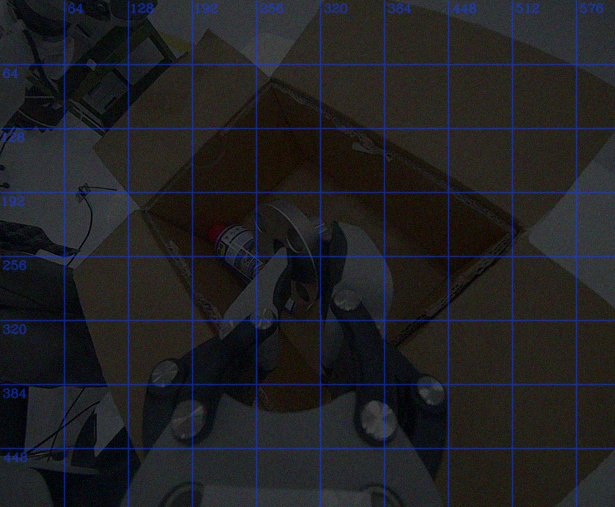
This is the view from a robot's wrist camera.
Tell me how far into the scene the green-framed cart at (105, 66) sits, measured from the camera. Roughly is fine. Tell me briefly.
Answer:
Approximately 114 cm.
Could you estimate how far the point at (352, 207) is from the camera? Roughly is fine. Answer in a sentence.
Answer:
I'd say 38 cm.
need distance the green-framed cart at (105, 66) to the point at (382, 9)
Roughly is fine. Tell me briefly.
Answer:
approx 161 cm
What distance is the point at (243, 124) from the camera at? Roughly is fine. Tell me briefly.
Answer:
Close to 31 cm.
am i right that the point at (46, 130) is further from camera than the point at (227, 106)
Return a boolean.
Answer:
true
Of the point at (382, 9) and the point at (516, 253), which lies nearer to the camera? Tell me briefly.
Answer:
the point at (516, 253)
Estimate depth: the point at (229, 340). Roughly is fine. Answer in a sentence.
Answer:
The depth is 8 cm.
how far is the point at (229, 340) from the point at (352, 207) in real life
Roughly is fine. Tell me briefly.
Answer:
approx 33 cm
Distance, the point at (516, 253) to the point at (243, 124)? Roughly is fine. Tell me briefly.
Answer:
approx 31 cm
